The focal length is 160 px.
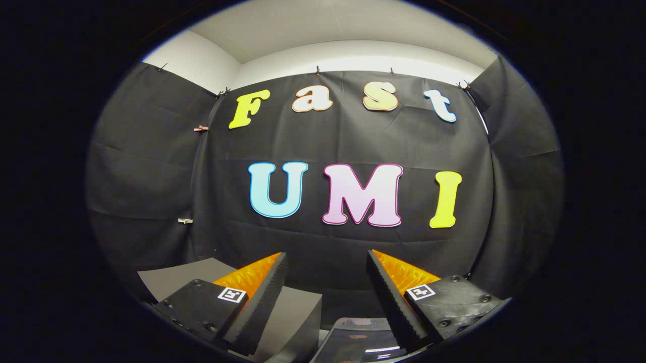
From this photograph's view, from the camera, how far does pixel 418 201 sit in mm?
578

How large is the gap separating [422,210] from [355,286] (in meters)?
0.466

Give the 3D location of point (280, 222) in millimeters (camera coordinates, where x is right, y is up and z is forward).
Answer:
(-202, -189, 666)

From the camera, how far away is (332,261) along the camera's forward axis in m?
0.598

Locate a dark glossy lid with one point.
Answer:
(360, 340)

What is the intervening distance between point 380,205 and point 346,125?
16.67 inches

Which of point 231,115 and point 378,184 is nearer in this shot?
point 378,184

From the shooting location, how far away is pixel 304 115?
0.733 m

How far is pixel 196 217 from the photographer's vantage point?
75.6 centimetres

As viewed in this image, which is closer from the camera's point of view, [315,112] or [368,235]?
[368,235]

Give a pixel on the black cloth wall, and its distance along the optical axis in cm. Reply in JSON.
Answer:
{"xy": [353, 140], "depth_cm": 66.6}

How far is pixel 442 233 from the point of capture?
52.9 cm

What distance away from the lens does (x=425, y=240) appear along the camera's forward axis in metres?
0.539

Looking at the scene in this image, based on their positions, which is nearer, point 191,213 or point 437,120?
point 437,120

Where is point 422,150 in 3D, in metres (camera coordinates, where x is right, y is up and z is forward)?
(0.413, 0.166, 0.611)

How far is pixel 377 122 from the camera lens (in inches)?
26.13

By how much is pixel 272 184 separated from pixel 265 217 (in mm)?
177

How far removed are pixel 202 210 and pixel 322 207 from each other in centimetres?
77.2

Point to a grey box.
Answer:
(290, 317)

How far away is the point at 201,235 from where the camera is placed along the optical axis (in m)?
0.743
